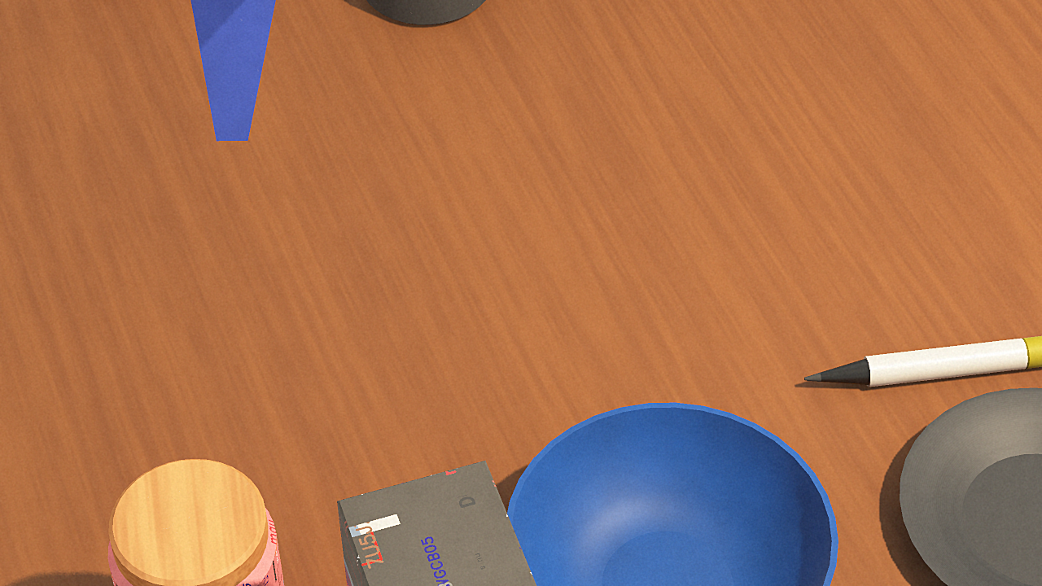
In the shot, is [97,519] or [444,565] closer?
[444,565]

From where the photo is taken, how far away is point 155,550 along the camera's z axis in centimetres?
97.6

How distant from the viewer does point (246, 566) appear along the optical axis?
3.206 ft

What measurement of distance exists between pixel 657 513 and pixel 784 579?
7.4 centimetres

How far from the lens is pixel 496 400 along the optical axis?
1173mm

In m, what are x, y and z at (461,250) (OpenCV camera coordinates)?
(-0.031, -0.023, 1.240)

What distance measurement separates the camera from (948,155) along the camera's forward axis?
1.283 m

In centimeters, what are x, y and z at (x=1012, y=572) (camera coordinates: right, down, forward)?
(23.1, 13.2, 109.5)

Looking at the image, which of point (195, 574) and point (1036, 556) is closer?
point (195, 574)

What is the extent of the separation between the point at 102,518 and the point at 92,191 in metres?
0.221

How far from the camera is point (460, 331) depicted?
1203 mm

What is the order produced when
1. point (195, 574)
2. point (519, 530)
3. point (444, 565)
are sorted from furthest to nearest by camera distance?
point (519, 530) → point (195, 574) → point (444, 565)

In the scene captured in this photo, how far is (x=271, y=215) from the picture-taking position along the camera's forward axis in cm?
125.9

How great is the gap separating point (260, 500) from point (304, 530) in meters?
0.130

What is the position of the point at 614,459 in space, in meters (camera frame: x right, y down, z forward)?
(0.045, 0.080, 1.115)

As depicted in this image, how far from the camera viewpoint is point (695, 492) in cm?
111.9

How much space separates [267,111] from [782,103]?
0.291 metres

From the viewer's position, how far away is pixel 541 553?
3.559 ft

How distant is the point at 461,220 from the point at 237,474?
29.3 cm

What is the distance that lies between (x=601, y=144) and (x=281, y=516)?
299 mm

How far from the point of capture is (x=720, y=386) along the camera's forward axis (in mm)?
1177

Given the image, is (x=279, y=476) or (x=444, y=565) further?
(x=279, y=476)

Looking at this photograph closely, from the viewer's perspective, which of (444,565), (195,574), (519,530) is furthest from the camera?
(519,530)
